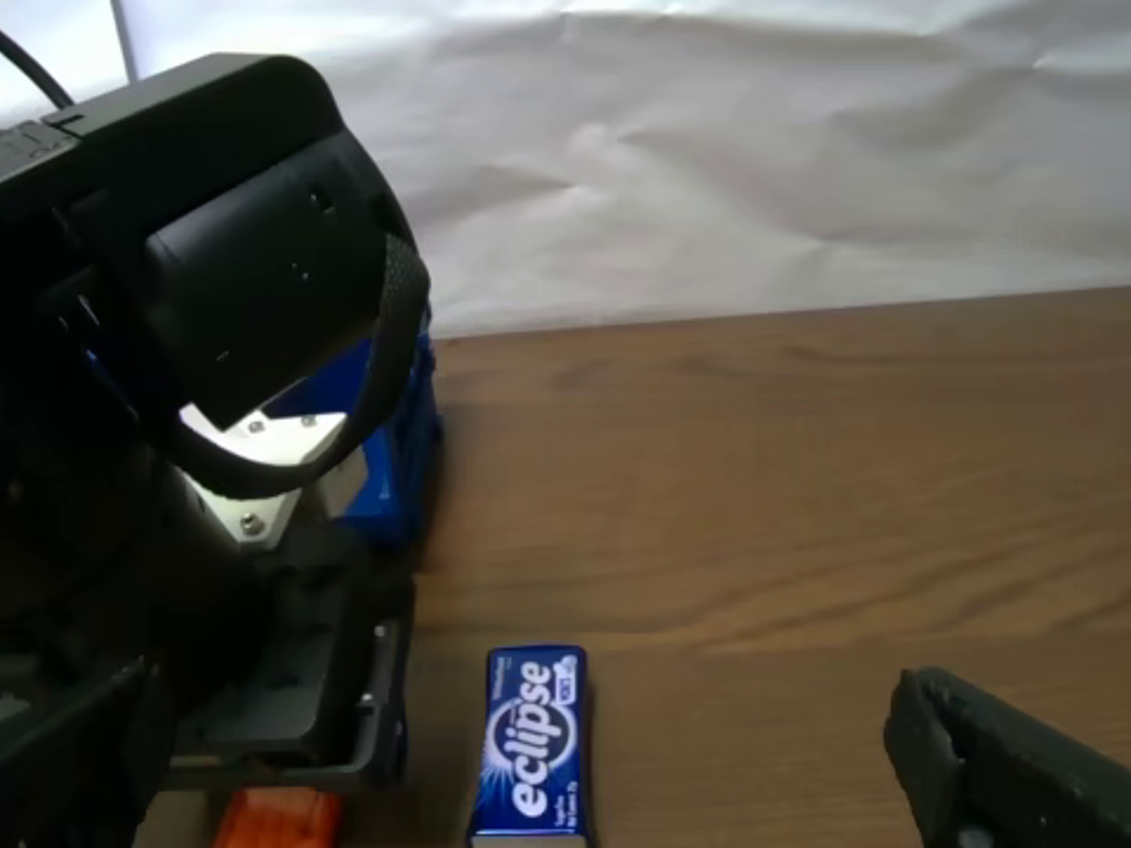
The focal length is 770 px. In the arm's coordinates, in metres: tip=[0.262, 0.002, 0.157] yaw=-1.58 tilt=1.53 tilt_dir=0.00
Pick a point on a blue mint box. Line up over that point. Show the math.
Blue mint box: pixel (533, 778)
Spot straight below the gripper: below the picture
Offset right in the picture ≈ -0.019 m
Offset up in the picture ≈ 0.089 m
Picture right, in the arm's axes = (cos(yaw), sin(yaw)) = (cos(-1.58), sin(-1.58)) = (-0.009, -1.000)
Picture up, in the arm's axes = (-sin(yaw), cos(yaw)) = (1.000, -0.009)
Move = offset right * picture right + offset up * picture up = -0.019 * (-0.009, -1.000) + 0.089 * (1.000, -0.009) = (0.089, 0.018) m
Target = tip + move = (0.262, 0.002) + (0.089, 0.018) = (0.351, 0.020) m
Distance to move = sqrt(0.089^2 + 0.018^2) = 0.091 m
Lined up before the move (within 0.02 m)? 0.091 >= 0.02, so no
